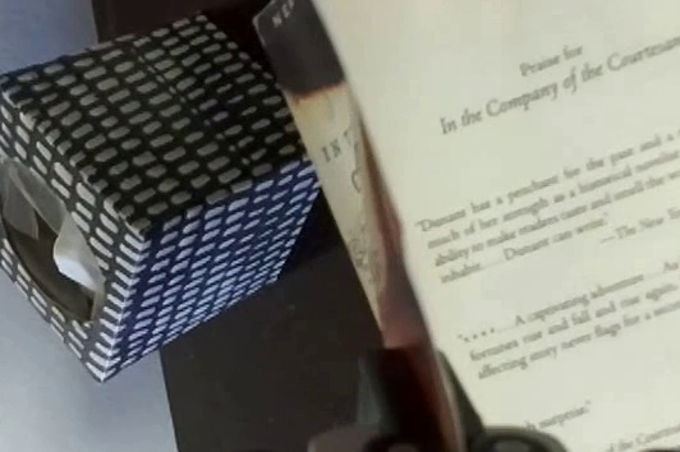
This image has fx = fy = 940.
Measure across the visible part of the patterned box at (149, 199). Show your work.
Actual size ≈ 15.4 cm
Edges: (66, 57), (216, 312)
Size in pixels = √((216 − 66)² + (312 − 57)²) = 296 px
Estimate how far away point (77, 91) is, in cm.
43.3
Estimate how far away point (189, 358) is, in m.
0.664
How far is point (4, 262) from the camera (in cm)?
49.7
